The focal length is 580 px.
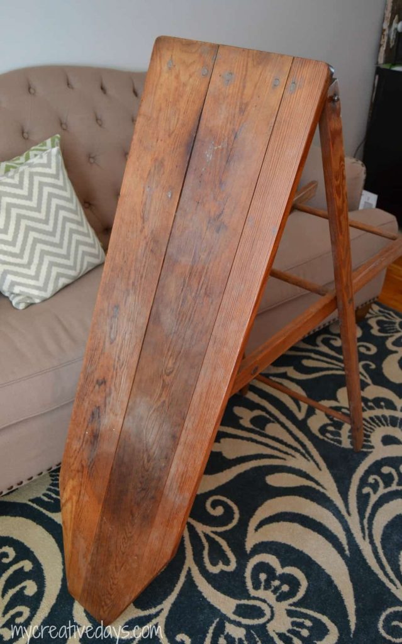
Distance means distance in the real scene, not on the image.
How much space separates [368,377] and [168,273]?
112 cm

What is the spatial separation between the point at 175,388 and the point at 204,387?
2.3 inches

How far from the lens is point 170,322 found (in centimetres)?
101

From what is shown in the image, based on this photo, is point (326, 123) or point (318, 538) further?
point (318, 538)

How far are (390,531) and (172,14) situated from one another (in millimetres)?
1793

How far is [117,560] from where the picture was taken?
1062 mm

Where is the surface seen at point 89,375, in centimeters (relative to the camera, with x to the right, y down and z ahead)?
(-22, 10, 113)

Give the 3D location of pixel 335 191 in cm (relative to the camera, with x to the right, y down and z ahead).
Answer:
(24, -24, 105)

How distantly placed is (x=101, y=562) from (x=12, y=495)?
409 mm

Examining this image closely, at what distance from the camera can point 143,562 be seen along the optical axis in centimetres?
104

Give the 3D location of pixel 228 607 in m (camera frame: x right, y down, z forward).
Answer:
(0.05, 0.58, 1.16)

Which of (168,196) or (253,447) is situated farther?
(253,447)

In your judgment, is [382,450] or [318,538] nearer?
[318,538]

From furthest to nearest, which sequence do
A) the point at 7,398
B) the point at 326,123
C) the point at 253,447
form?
the point at 253,447, the point at 7,398, the point at 326,123

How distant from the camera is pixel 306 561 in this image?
1268mm

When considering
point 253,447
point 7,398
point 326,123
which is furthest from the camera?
point 253,447

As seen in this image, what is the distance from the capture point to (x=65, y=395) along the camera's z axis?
4.17ft

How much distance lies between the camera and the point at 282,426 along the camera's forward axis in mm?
1667

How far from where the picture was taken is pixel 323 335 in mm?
2139

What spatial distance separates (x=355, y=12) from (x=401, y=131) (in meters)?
0.58

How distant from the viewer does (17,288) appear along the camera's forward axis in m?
1.38

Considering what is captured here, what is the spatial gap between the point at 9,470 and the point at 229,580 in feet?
1.73

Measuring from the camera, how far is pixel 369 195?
7.89ft
